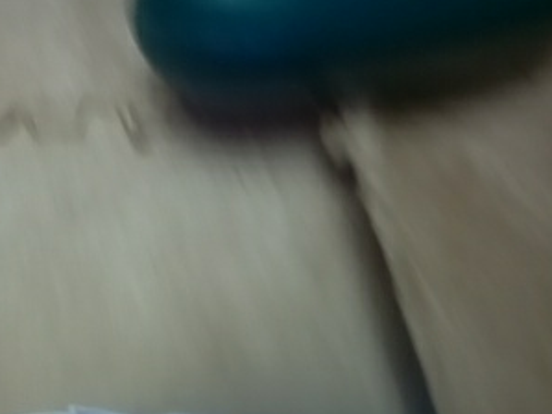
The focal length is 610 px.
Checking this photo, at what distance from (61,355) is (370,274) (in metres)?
0.05

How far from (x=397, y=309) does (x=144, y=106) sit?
0.05m

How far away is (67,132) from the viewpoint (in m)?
0.09

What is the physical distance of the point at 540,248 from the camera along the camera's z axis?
100 mm

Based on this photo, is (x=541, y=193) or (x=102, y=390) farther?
(x=541, y=193)

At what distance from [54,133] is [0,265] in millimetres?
20

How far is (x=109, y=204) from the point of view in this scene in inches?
3.37

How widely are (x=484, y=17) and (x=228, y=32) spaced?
0.110 ft

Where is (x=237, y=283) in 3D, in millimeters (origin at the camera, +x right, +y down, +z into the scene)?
(-5, 11, 90)

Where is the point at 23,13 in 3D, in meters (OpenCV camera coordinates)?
(-0.036, -0.029, 0.086)

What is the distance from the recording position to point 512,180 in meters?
0.10

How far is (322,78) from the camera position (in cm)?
7.9

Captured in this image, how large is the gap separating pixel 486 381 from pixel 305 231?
0.03 m

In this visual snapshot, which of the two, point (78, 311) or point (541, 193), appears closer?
point (78, 311)

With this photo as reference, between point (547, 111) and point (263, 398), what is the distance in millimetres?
65

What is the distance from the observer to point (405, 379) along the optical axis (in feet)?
0.31

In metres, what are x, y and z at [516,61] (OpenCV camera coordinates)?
(0.038, -0.023, 0.107)

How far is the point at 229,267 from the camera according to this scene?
90 mm

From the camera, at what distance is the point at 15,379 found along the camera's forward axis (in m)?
0.08

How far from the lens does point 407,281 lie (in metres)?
0.09
